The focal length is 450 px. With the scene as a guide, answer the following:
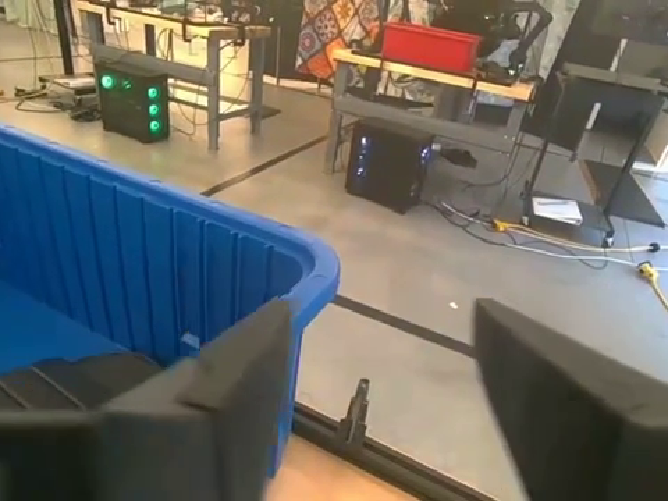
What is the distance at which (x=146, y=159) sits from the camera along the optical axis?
3160 mm

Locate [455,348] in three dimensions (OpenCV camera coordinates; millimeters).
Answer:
(511, 410, 1875)

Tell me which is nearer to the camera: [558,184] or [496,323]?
[496,323]

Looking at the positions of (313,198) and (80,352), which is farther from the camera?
(313,198)

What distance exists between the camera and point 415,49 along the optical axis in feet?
8.72

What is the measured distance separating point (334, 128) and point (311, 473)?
3.05 metres

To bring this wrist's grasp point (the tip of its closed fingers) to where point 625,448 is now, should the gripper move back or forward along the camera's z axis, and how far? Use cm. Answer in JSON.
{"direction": "back", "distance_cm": 5.3}

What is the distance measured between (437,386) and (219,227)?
149.8cm

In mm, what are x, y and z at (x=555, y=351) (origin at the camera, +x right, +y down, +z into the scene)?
(38, 17, 75)

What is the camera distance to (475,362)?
1814mm

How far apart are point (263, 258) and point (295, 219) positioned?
2.36m

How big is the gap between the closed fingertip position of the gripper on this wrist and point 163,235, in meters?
0.32

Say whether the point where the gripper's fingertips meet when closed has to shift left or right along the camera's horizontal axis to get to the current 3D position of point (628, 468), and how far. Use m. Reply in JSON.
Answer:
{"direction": "right", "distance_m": 0.025}

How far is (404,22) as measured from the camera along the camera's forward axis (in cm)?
267.7

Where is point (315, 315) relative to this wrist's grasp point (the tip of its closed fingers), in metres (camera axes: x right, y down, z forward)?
(-0.024, 0.022, 0.173)

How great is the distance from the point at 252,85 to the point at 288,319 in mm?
3993

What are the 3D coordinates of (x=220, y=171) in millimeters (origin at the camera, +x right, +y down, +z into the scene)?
(-786, -547, 3136)

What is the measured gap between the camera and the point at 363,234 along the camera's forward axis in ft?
8.63

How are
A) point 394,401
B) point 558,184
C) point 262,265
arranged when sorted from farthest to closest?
point 558,184 → point 394,401 → point 262,265

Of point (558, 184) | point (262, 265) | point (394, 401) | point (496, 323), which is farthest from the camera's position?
point (558, 184)

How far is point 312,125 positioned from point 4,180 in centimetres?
408.8

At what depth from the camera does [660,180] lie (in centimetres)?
434.5

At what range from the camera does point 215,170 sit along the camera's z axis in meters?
3.15

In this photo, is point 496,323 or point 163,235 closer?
point 496,323

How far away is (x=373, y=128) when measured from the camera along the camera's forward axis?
9.304ft

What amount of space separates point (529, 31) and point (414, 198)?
1.26 meters

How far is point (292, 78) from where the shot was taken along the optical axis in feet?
19.14
